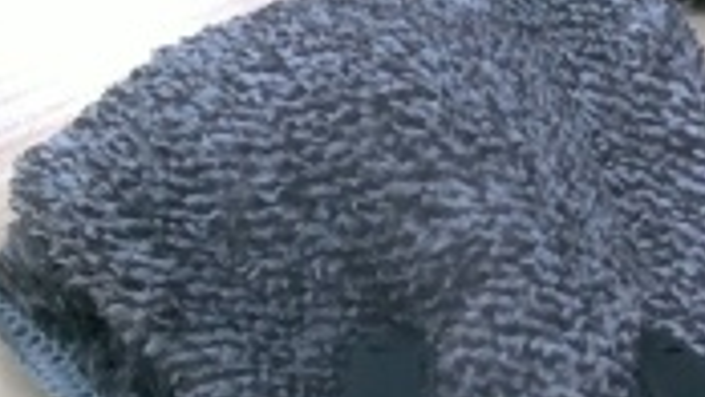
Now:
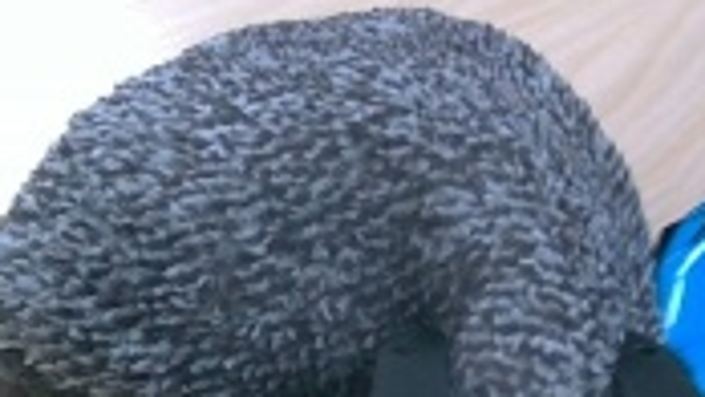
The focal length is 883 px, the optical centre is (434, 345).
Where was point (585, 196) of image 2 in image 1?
moved
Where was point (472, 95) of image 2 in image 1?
moved
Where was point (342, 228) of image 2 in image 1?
moved
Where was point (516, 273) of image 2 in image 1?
moved
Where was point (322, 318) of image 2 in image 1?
moved
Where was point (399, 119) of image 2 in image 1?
moved
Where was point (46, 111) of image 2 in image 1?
out of view
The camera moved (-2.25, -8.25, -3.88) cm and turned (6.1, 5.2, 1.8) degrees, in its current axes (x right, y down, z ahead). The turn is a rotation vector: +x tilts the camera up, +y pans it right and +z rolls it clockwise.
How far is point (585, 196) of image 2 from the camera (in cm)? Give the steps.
Match in image 1: it moved, so can't triangulate
Depth by eye ≈ 10.0 cm
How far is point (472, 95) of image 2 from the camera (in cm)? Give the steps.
Match in image 1: it moved, so can't triangulate
Depth by eye ≈ 9.9 cm
